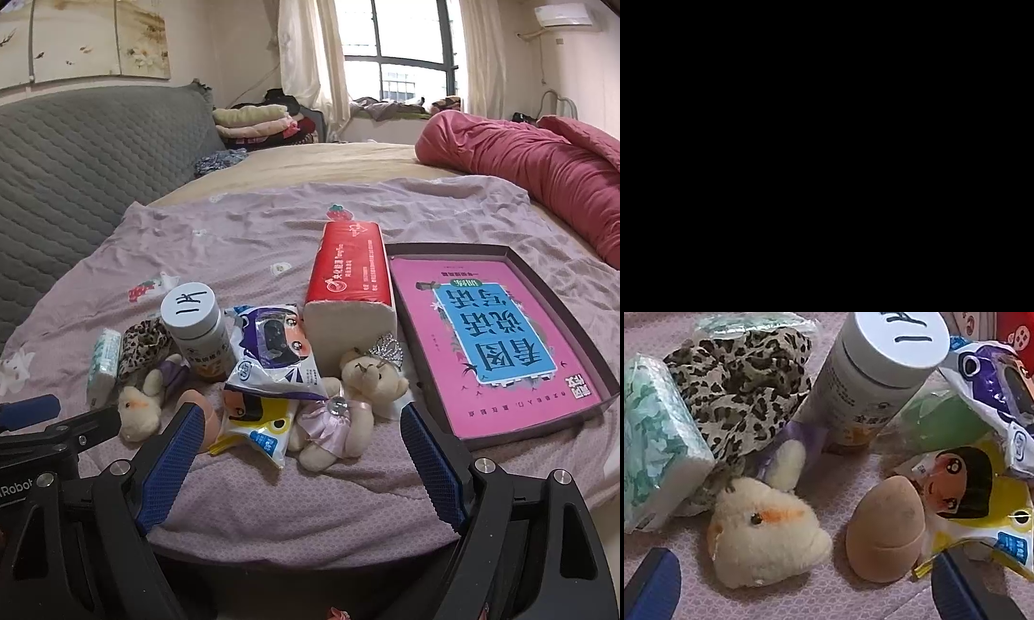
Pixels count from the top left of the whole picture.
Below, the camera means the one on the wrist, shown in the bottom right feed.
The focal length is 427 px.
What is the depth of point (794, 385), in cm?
20.6
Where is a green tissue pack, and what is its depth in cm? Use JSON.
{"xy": [649, 446], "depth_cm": 17.4}
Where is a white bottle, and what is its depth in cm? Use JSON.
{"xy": [880, 368], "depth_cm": 18.1}
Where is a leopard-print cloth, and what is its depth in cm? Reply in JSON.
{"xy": [739, 384], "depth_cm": 21.4}
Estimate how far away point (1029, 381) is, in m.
0.216
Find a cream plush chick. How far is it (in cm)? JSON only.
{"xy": [762, 532], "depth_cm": 18.4}
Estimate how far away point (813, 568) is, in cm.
20.5
